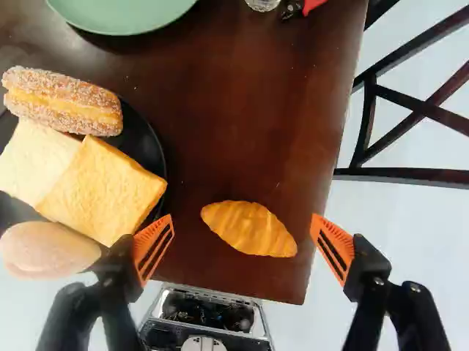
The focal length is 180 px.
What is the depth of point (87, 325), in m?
0.100
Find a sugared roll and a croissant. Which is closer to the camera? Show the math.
Sugared roll: pixel (62, 102), depth ≈ 18.1 cm
Croissant: pixel (250, 227), depth ≈ 21.8 cm
Depths: 18.1 < 21.8
Answer: sugared roll
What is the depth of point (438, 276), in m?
1.077
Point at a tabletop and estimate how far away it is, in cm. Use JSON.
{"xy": [242, 131], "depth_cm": 26.1}
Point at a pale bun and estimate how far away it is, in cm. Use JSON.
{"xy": [47, 250], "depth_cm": 18.6}
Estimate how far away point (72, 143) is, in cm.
22.0
